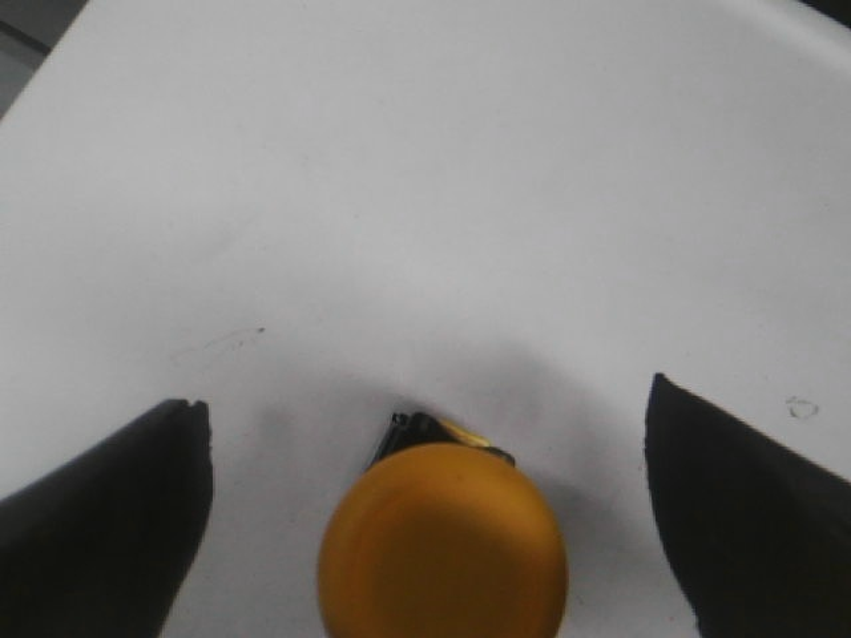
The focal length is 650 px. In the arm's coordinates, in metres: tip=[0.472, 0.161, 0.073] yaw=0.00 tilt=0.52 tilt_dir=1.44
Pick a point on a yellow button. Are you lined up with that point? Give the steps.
Yellow button: pixel (444, 545)
Going straight down, the gripper lands at: (424, 478)
Gap right in the image ≈ 0.001 m
Gap up in the image ≈ -0.008 m
Image right, in the arm's axes = (cos(yaw), sin(yaw)) = (cos(0.00), sin(0.00)) = (1.000, 0.000)
Image up, in the arm's axes = (-sin(yaw), cos(yaw)) = (0.000, 1.000)
Move = gap right × image right + gap up × image up = 0.001 × (1.000, 0.000) + (-0.008) × (0.000, 1.000) = (0.001, -0.008) m
New position = tip + move = (0.472, 0.161) + (0.001, -0.008) = (0.473, 0.153) m
Distance to move = √(0.001² + (-0.008)²) = 0.008 m
Lined up (within 0.02 m)? 0.008 < 0.02, so yes
